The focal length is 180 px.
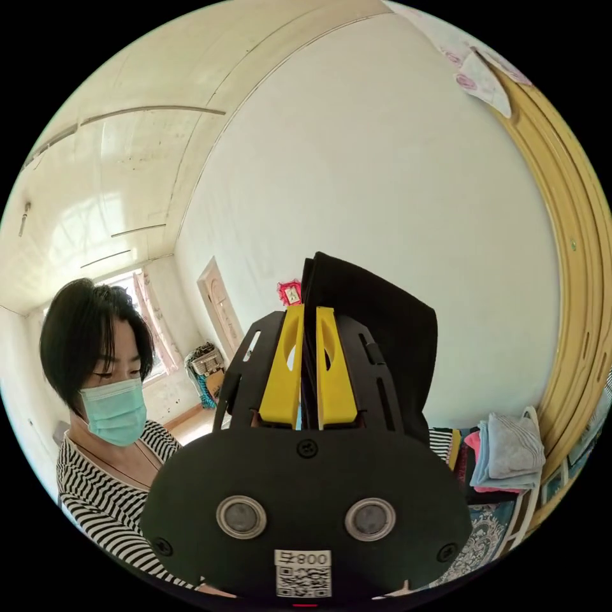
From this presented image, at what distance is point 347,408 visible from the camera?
62mm

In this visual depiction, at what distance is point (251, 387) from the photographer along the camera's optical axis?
6.8cm

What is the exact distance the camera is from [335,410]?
0.061 meters

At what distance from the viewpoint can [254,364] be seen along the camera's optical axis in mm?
78

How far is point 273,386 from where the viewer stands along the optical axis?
7.0 centimetres

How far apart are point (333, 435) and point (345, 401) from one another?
1.8 cm

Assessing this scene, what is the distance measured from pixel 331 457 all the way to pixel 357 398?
0.028 metres

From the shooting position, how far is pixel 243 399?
0.210ft

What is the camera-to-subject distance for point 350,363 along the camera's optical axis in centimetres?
7.9

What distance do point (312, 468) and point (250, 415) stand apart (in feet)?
0.098

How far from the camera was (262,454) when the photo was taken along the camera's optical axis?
4.3 centimetres

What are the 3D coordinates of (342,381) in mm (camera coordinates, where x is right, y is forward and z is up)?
(17, 72, -29)

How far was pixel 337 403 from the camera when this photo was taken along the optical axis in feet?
0.209

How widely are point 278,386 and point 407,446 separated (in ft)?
0.176

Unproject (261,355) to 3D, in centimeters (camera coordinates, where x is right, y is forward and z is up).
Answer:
(-2.0, 8.3, -2.0)

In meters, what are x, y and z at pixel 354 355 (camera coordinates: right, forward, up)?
(0.024, 0.083, -0.020)

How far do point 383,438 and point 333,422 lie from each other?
0.77 inches

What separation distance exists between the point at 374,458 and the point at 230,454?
0.143 feet
